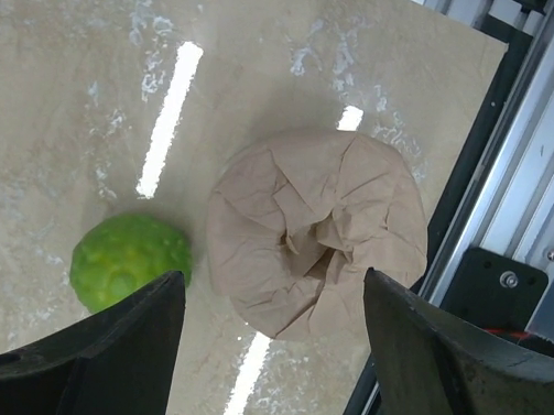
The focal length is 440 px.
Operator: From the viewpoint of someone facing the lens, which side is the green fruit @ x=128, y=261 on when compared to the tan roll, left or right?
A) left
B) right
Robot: B
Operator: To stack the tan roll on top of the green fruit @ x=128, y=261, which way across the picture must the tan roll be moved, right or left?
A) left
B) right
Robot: A
